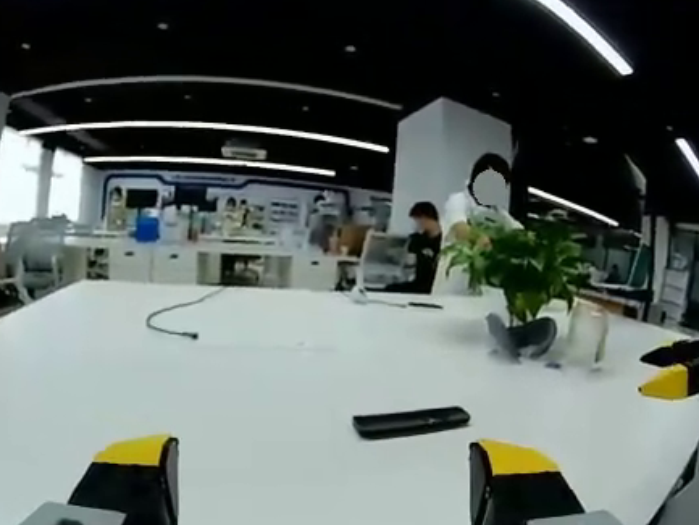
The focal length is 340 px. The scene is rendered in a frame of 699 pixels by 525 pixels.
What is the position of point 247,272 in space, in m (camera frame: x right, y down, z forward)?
(-1.263, 0.117, 4.129)

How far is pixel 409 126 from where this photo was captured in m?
3.80

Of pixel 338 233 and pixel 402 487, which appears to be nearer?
pixel 402 487

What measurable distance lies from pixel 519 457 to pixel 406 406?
1.225 feet

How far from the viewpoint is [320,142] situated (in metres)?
4.90

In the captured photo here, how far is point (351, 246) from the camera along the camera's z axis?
3.11 metres

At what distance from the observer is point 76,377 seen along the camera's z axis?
13.65 inches

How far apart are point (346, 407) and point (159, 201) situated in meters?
5.31

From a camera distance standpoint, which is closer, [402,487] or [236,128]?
[402,487]

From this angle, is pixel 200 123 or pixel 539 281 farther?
pixel 200 123

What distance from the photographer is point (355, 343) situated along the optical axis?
2.267 ft

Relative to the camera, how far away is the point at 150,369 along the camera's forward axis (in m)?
0.43

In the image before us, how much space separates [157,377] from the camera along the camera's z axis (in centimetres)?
41.4

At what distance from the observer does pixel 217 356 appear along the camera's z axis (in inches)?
21.00

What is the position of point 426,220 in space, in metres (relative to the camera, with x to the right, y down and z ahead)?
(0.655, -0.355, 2.829)

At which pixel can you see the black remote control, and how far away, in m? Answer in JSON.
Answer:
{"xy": [410, 422], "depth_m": 0.370}

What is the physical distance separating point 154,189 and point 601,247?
7096 millimetres

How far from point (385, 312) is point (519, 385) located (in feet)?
1.68

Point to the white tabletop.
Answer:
(37, 390)
